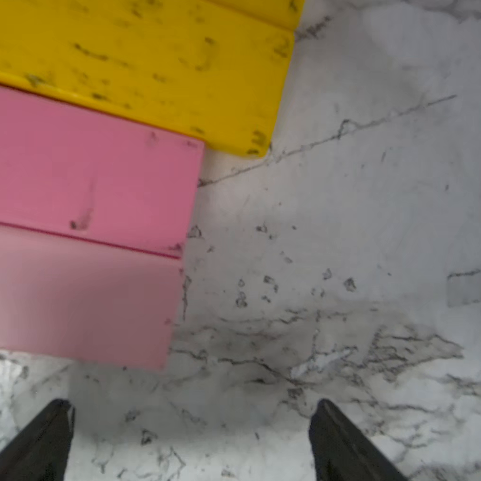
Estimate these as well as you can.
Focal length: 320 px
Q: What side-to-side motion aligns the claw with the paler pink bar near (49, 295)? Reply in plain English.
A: The left-right offset of the paler pink bar near (49, 295) with respect to the end effector is 0.037 m left.
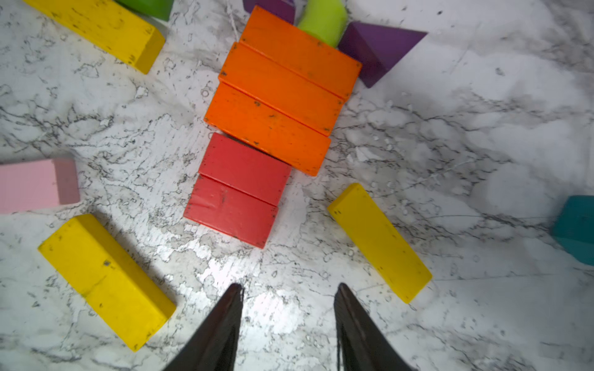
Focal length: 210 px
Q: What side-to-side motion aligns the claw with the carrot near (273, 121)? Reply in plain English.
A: The left-right offset of the carrot near (273, 121) with respect to the end effector is 0.013 m left.
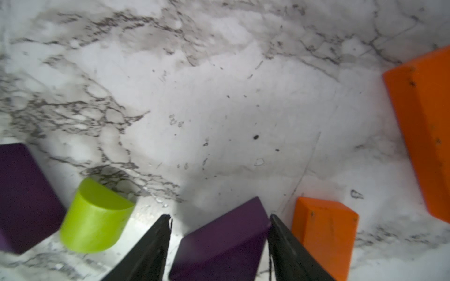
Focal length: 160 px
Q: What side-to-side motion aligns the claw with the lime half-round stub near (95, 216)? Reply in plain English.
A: The left-right offset of the lime half-round stub near (95, 216) with respect to the end effector is 0.071 m left.
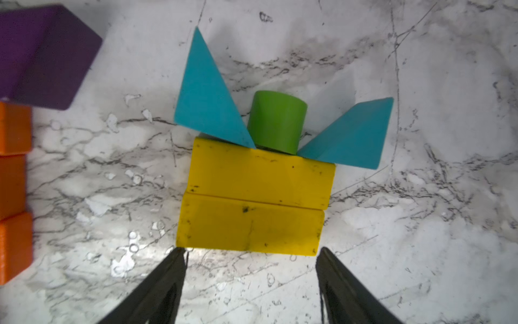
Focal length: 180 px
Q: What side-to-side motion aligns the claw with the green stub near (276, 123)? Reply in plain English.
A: The left-right offset of the green stub near (276, 123) with respect to the end effector is 0.012 m right.
